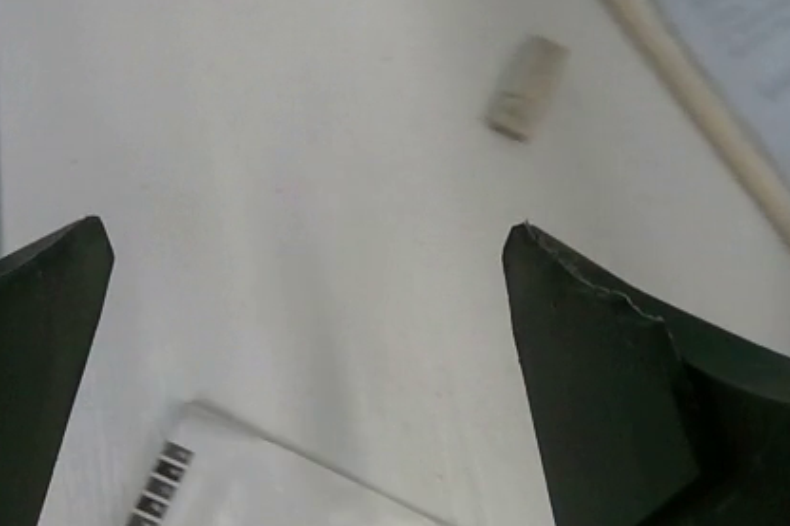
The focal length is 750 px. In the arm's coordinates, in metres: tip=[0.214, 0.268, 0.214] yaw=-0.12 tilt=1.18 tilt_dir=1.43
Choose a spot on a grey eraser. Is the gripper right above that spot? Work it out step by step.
Grey eraser: at (528, 82)
Going straight down, the gripper lands at: (306, 320)
Offset right in the image: about 0.107 m
Offset up in the image: about 0.115 m
Image right, in the arm's axes = (cos(yaw), sin(yaw)) = (cos(-0.12), sin(-0.12)) = (0.993, -0.120)
Image up, in the arm's axes = (-sin(yaw), cos(yaw)) = (0.120, 0.993)
Move = offset right * image right + offset up * image up = 0.107 * (0.993, -0.120) + 0.115 * (0.120, 0.993) = (0.120, 0.101) m
Goal = tip + move = (0.214, 0.268) + (0.120, 0.101) = (0.334, 0.369) m
Distance to move = sqrt(0.120^2 + 0.101^2) = 0.157 m
Lined up (within 0.02 m)? 0.157 >= 0.02, so no
